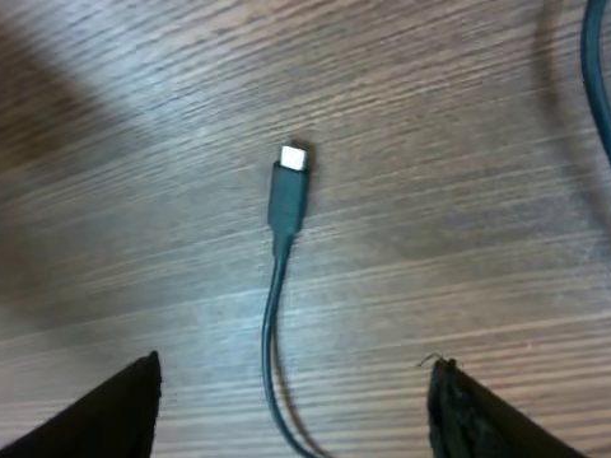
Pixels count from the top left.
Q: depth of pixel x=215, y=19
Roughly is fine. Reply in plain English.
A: In camera coordinates, pixel x=215, y=19 has a depth of 120 millimetres.
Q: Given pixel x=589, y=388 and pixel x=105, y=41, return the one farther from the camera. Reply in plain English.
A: Of pixel x=589, y=388 and pixel x=105, y=41, the one farther from the camera is pixel x=589, y=388.
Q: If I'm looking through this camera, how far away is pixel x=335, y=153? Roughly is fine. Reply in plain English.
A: Pixel x=335, y=153 sits 132 millimetres from the camera.
